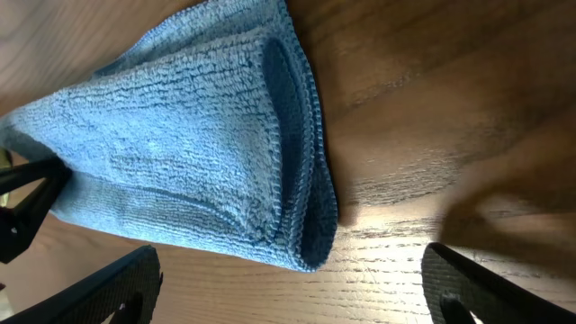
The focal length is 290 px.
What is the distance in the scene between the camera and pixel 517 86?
3.03 inches

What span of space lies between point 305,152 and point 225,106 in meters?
0.036

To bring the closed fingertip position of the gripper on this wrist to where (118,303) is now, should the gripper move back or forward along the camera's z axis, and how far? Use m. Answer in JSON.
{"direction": "back", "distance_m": 0.019}

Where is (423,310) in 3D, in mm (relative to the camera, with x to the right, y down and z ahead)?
(52, 56, 109)

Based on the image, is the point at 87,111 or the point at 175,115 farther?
the point at 87,111

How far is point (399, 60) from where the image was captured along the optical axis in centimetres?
9.2

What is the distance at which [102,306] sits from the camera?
0.070 metres

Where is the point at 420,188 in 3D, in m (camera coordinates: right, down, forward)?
(0.046, 0.009, 0.098)

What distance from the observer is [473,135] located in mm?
86

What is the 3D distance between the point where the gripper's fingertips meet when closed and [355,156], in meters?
0.047

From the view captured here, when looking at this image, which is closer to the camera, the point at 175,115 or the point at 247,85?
the point at 247,85

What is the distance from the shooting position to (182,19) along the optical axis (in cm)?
13.1

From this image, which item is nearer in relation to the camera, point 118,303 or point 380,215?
point 118,303

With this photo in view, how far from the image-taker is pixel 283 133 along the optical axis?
11.0cm

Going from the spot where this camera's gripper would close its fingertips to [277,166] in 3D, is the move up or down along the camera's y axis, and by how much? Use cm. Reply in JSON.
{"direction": "up", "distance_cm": 3.2}

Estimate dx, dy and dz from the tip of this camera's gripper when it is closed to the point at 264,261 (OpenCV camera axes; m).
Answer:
(-0.009, 0.007, 0.027)

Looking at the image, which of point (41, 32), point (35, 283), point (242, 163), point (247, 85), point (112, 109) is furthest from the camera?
point (35, 283)

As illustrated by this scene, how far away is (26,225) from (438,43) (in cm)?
31.6

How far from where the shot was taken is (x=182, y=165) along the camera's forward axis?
0.150 m

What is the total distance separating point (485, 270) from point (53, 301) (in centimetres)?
10.1

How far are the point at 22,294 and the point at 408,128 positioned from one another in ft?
2.874

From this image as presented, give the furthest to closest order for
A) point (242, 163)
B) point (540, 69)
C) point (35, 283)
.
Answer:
point (35, 283)
point (242, 163)
point (540, 69)

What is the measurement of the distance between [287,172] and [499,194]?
69 millimetres

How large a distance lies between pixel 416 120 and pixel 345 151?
0.090 feet

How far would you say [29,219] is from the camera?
0.794 ft

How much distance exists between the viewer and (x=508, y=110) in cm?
8.0

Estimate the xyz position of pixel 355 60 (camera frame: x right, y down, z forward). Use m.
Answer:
(0.024, -0.034, 0.099)
